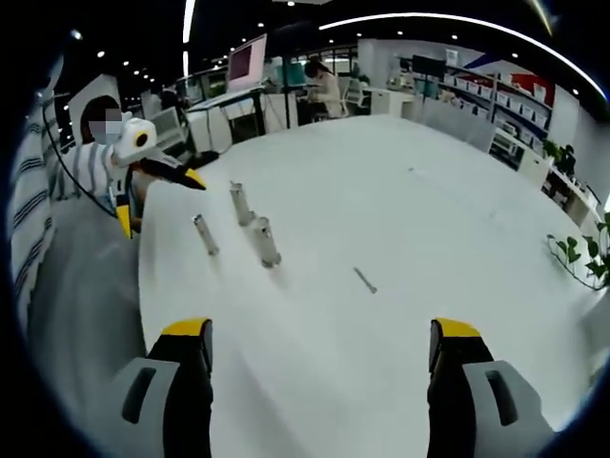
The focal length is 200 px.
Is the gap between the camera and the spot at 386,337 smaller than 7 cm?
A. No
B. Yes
A. No
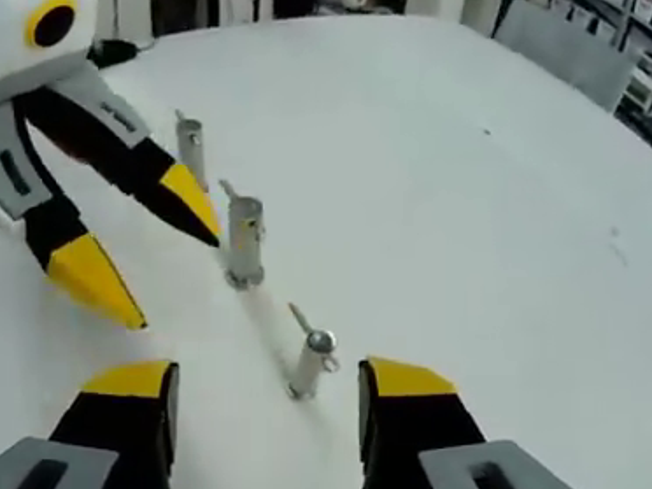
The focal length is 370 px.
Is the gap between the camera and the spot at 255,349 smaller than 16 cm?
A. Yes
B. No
B. No
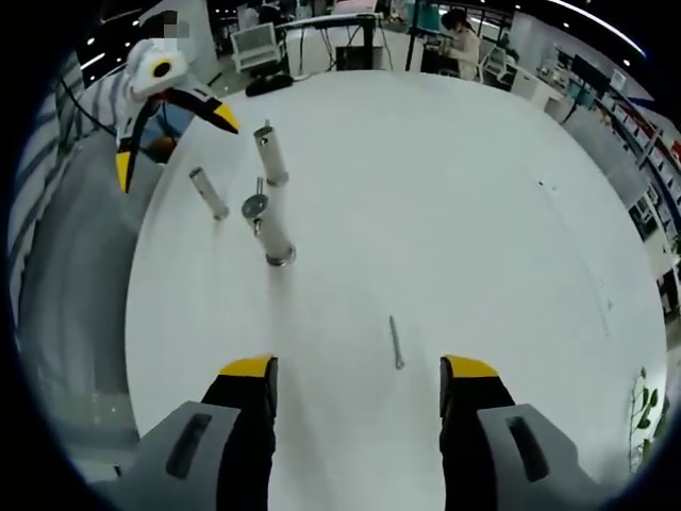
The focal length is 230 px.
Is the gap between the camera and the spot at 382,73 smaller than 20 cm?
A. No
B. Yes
A. No
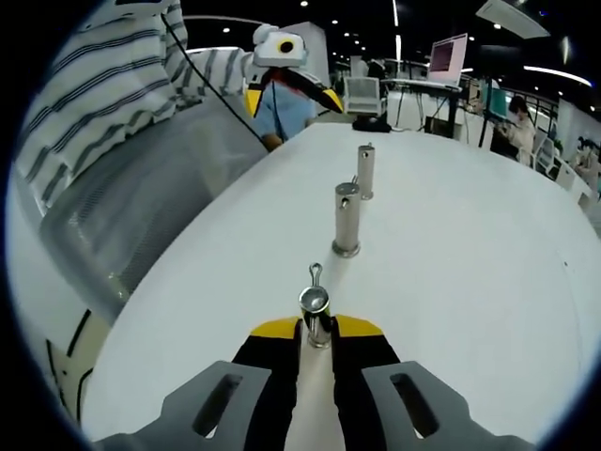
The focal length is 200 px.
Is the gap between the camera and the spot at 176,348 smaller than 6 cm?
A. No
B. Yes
A. No
